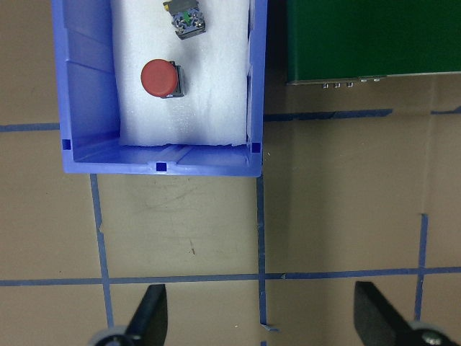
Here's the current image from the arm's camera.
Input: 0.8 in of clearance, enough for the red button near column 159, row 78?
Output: No
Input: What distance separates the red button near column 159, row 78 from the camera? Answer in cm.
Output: 34.7
